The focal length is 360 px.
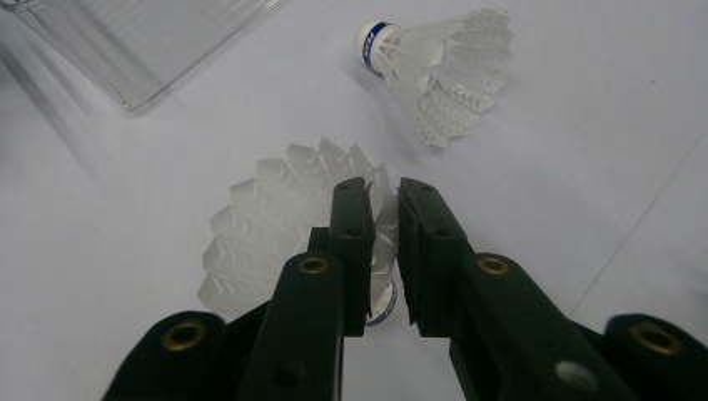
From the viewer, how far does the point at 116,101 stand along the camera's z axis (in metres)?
0.228

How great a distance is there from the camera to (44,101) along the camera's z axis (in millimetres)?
237

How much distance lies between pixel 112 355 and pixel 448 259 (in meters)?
0.172

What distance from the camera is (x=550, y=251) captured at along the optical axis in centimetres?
16.3

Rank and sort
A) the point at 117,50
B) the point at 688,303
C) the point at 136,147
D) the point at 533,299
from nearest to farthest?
the point at 533,299 → the point at 688,303 → the point at 136,147 → the point at 117,50

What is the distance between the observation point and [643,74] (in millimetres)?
191

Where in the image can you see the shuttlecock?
[276, 226]

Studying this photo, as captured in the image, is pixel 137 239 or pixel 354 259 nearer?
pixel 354 259

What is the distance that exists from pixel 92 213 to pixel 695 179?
30.6 cm

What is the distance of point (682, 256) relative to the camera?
15.6 cm

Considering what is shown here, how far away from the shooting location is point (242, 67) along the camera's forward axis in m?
0.226

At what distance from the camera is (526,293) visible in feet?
0.209

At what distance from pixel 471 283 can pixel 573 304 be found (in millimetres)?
115

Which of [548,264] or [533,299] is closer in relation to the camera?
[533,299]

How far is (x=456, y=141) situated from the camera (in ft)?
0.620

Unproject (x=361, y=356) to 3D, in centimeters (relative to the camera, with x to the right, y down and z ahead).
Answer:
(0.4, 6.7, 15.6)

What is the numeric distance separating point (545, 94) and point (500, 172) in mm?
54

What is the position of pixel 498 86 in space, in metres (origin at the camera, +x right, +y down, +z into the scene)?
(0.077, -0.060, 0.191)
